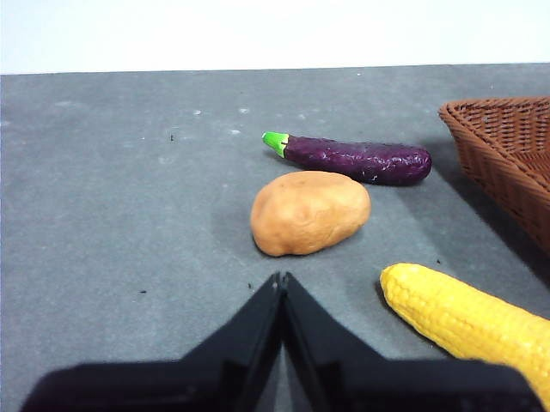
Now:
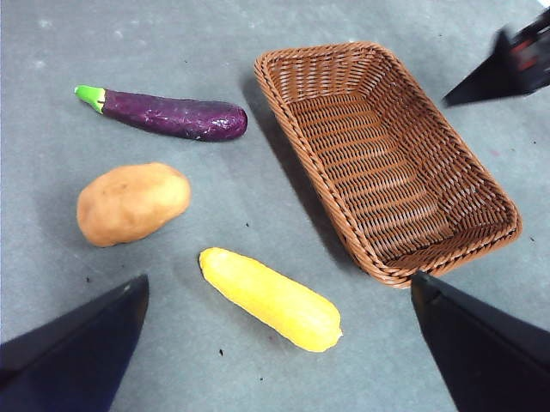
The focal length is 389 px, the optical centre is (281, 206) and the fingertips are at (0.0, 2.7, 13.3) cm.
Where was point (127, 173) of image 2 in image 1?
[306, 174]
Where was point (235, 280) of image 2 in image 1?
[435, 295]
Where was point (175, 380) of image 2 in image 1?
out of view
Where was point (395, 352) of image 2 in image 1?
out of view
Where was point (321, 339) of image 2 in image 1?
out of view
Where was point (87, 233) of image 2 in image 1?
[258, 230]
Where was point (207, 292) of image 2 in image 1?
[389, 324]
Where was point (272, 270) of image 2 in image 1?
[489, 295]
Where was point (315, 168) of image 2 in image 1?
[535, 182]
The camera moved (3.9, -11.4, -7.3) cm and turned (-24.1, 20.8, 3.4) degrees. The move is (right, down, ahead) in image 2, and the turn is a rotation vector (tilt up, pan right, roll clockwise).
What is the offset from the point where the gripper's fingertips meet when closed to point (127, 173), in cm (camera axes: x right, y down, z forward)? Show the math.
Match in image 1: (306, 174)
Lens distortion: small
Without the rotation = (306, 174) rotated by (24.1, -20.8, -3.4) degrees = (144, -13)
Disparity in y = -13 - 173 = -186 px
Pixels from centre = -13 - 206 = -219 px
Depth = (focal length * move down - pixels from centre * move ahead) / disparity = (389 * (-11.4) - (-219) * (-7.3)) / (-186) = (-4434.6 - 1598.7) / (-186) = -6033.3 / (-186) = 32.4 cm
Right of the camera = (x - centre x) * depth / focal length = (127 - 281) * 32.4 / 389 = -12.8 cm
Down from the camera = (y - centre y) * depth / focal length = (173 - 206) * 32.4 / 389 = -2.7 cm
From the fingertips = (right, down, depth) - fingertips = (-12.8, -2.7, 32.4) - (0.0, 2.7, 13.3) = (-12.8, -5.4, 19.1) cm
Between the fingers? no
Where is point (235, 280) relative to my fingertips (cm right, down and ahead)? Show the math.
Match in image 1: (435, 295)
Lens distortion: small
Without the rotation = (435, 295) rotated by (24.1, -20.8, -3.4) degrees = (284, 122)
Disparity in y = 122 - 280 = -158 px
Pixels from centre = 122 - 206 = -84 px
Depth = (focal length * move down - pixels from centre * move ahead) / disparity = (389 * (-11.4) - (-84) * (-7.3)) / (-158) = (-4434.6 - 613.2) / (-158) = -5047.8 / (-158) = 31.9 cm
Right of the camera = (x - centre x) * depth / focal length = (235 - 281) * 31.9 / 389 = -3.8 cm
Down from the camera = (y - centre y) * depth / focal length = (280 - 206) * 31.9 / 389 = 6.1 cm
From the fingertips = (right, down, depth) - fingertips = (-3.8, 6.1, 31.9) - (0.0, 2.7, 13.3) = (-3.8, 3.4, 18.6) cm
Between the fingers? no
